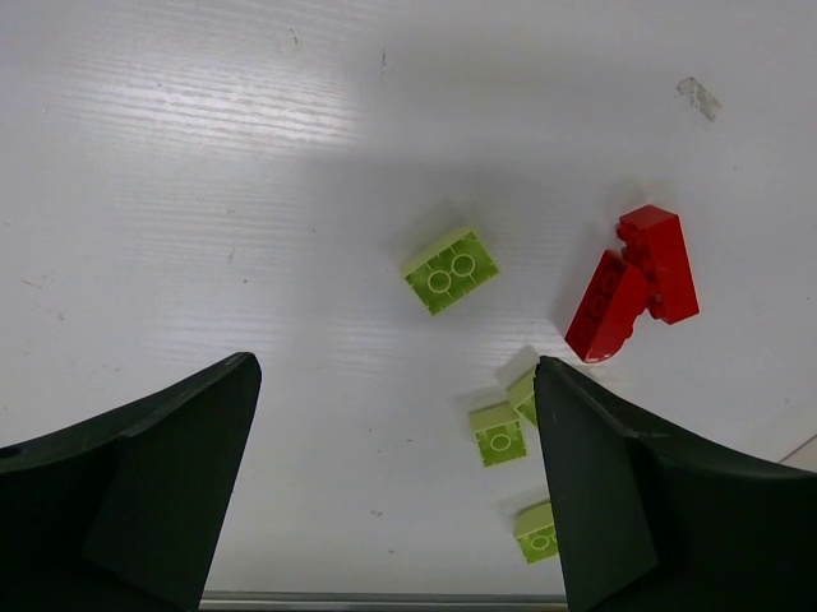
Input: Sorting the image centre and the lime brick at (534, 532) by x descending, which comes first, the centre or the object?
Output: The object
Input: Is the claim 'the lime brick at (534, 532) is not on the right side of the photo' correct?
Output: No
